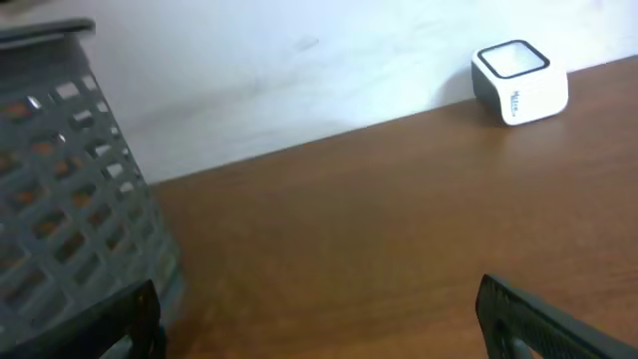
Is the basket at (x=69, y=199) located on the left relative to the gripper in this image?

yes

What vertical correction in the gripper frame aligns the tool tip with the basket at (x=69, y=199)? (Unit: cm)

down by 4.6

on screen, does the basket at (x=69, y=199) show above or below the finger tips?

above

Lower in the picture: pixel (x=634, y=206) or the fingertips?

the fingertips

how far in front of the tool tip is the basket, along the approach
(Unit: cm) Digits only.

13.7

